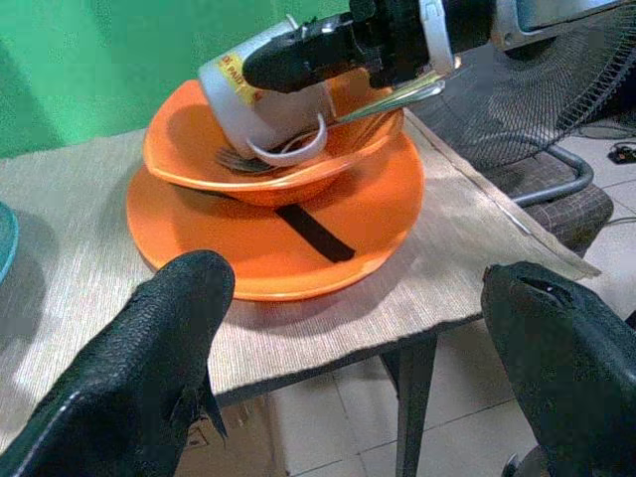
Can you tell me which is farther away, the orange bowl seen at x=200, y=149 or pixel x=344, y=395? pixel x=344, y=395
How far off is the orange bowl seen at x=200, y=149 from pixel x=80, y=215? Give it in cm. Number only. 11.0
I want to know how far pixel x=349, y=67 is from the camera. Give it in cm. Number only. 21.7
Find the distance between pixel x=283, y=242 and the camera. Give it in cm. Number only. 26.2
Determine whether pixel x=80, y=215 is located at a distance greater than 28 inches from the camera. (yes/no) No
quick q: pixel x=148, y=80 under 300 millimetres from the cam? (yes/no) No
